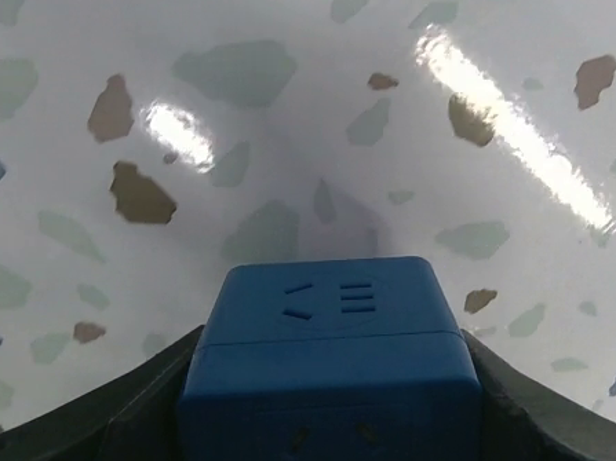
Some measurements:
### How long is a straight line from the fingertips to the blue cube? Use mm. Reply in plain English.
Distance is 50 millimeters.

